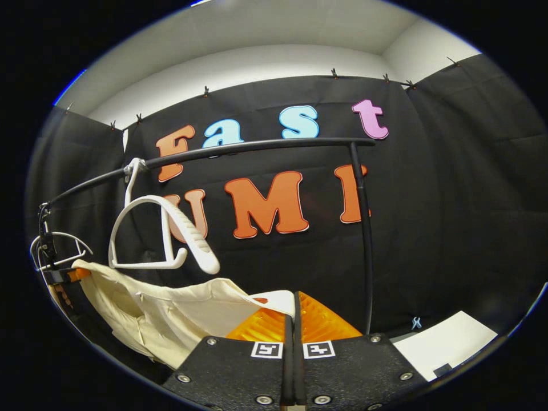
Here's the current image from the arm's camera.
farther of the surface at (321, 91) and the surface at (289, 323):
the surface at (321, 91)
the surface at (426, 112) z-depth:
0.719 m
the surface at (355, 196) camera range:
0.813 m
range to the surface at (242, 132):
0.878 m
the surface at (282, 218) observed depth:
0.848 m
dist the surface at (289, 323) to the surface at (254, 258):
0.819 m
